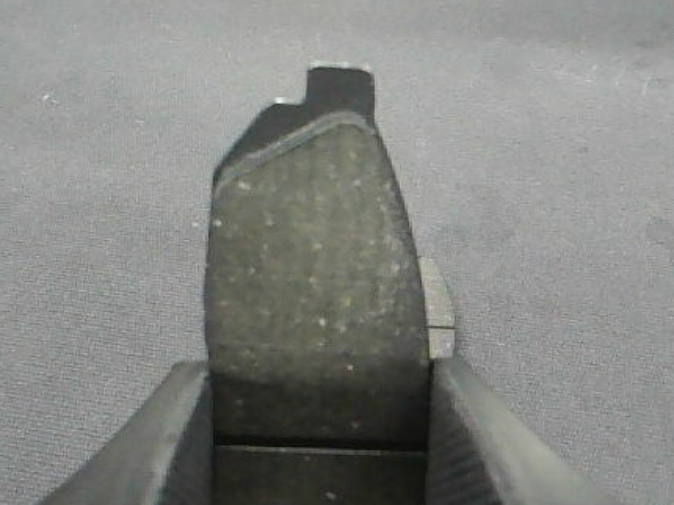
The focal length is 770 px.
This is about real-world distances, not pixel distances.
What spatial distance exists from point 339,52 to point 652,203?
25.6 cm

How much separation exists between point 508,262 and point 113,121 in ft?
0.929

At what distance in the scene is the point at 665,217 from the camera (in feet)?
1.525

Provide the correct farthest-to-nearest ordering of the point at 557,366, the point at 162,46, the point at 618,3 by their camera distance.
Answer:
the point at 618,3, the point at 162,46, the point at 557,366

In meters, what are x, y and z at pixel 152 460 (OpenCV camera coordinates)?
(-0.021, 0.023, 0.088)

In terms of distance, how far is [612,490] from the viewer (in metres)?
0.345

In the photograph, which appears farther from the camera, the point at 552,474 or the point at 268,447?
the point at 268,447

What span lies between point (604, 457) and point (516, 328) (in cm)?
7.7

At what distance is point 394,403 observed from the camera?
0.385 ft

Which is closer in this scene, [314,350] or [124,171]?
[314,350]

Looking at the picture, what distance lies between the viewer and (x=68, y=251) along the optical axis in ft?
1.452

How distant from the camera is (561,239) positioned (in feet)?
1.481

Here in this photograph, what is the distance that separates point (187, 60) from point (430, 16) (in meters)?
0.203

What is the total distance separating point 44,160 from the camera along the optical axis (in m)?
0.499

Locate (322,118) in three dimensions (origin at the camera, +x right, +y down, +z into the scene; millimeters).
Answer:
(-2, -22, 124)

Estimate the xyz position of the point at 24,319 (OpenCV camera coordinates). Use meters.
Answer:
(-0.165, 0.035, 0.408)

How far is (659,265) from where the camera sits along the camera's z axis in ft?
1.436

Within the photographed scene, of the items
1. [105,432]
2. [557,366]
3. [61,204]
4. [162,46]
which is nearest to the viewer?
[105,432]

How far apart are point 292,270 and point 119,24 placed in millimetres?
564

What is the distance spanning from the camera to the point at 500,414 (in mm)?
103

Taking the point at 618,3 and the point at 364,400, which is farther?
the point at 618,3

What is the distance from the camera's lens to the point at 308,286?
0.117 m
